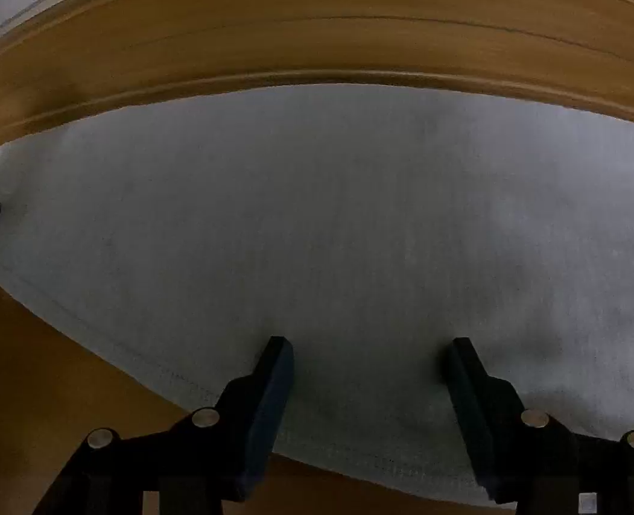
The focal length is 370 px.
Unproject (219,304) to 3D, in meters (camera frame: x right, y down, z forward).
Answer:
(-0.038, 0.018, 0.139)

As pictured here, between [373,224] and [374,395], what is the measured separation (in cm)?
6.3

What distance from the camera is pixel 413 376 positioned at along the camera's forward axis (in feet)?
0.39

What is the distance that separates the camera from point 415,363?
0.12m

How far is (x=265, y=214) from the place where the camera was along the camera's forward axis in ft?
0.48

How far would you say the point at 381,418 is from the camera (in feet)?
0.38

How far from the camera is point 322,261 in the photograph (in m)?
0.14

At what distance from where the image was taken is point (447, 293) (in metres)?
0.13

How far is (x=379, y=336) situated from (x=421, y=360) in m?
0.02

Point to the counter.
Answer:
[361,10]

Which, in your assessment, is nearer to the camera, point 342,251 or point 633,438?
point 633,438

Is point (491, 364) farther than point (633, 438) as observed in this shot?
Yes

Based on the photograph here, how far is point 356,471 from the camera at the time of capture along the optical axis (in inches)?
4.34

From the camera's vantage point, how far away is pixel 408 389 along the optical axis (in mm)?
117

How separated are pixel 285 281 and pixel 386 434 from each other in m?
0.07

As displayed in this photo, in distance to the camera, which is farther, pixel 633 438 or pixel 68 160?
pixel 68 160

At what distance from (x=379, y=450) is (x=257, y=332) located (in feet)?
0.20

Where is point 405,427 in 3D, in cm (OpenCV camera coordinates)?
(2.8, 5.8, 11.3)
